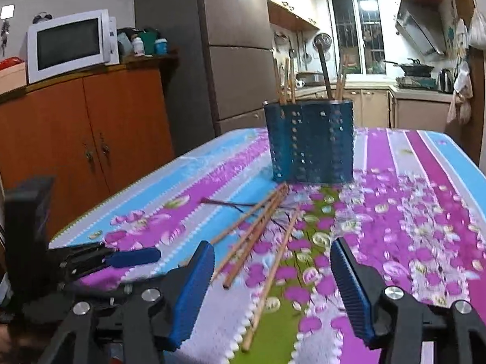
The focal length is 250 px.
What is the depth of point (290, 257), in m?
0.267
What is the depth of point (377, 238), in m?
0.274
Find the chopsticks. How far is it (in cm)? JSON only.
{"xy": [279, 256], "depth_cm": 26.6}
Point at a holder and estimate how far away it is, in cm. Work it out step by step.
Position in the image: (312, 141)
Endpoints: (269, 142), (353, 142)
Apparent span = 353 - 269 = 84 px
Real span ~ 14.3 cm
Depth = focal length * real span / apparent span = 250 * 14.3 / 84 = 42.6 cm
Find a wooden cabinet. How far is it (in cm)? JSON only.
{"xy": [81, 145], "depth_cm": 72.3}
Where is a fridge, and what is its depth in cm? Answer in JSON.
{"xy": [211, 31], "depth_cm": 92.8}
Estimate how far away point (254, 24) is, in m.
1.169
